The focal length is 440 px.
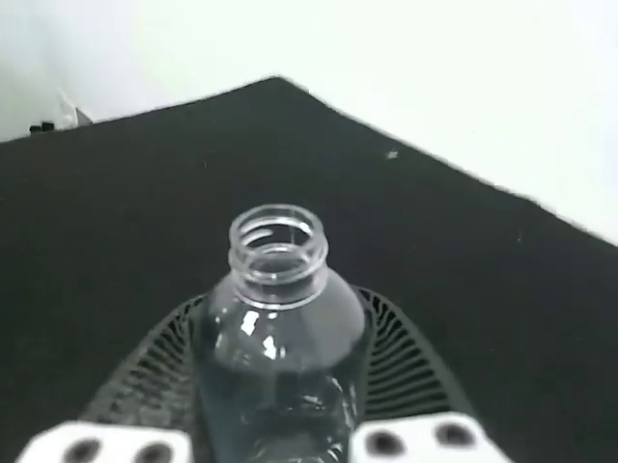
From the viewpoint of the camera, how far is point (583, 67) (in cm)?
31.8

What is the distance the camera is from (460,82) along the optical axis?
0.384 meters

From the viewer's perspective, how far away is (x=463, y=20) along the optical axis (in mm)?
356

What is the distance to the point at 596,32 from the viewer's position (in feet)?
0.999

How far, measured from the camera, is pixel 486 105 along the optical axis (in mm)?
380

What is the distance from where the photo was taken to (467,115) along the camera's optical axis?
39.5 cm

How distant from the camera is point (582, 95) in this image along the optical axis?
1.070 feet

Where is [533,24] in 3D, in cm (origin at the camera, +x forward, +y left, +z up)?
(32.5, -17.0, 15.0)

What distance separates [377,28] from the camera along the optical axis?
1.363 ft

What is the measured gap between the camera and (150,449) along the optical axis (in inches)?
2.91

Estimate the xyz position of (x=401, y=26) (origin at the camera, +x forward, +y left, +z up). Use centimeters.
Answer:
(39.7, -8.8, 18.1)

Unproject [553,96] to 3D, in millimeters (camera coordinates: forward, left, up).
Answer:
(339, -192, 100)
